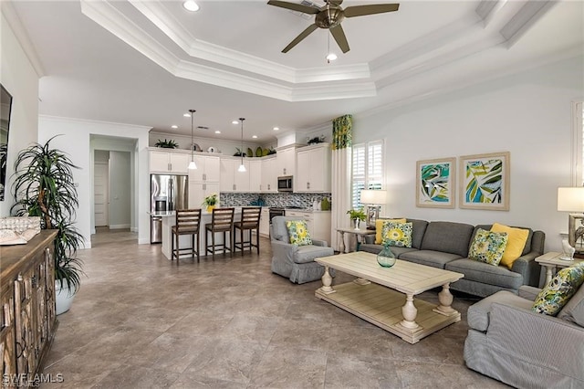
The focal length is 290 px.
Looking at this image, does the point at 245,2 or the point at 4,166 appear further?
the point at 245,2

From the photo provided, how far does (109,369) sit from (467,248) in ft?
13.8

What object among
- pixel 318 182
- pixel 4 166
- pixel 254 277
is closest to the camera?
pixel 4 166

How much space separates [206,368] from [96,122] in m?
6.53

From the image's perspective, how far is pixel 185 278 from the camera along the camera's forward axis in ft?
14.6

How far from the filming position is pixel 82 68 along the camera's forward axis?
3.78 m

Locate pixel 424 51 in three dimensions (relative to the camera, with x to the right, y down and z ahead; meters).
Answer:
(1.71, -1.84, 3.79)

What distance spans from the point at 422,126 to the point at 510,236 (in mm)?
2245

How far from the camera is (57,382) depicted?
2.06 meters

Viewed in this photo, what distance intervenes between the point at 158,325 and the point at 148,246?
15.1 ft

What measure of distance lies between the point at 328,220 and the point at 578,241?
4190mm

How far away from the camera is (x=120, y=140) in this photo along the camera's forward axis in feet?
28.7

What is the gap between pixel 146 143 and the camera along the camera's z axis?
7.40 m

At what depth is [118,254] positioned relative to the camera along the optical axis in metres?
6.04

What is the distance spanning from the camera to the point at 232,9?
9.96 feet

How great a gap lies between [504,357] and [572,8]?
299 centimetres

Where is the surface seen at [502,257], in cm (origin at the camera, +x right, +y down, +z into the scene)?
(247, 73, 345)

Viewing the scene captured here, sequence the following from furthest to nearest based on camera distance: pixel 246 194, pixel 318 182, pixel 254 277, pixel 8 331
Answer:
1. pixel 246 194
2. pixel 318 182
3. pixel 254 277
4. pixel 8 331

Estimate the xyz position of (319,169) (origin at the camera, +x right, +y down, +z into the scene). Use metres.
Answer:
(0.64, -0.58, 6.75)

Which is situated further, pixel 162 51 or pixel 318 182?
pixel 318 182

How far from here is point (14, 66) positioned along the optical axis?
281cm

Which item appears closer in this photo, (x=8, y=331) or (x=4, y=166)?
(x=8, y=331)

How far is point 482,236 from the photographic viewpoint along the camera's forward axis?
3.69 m
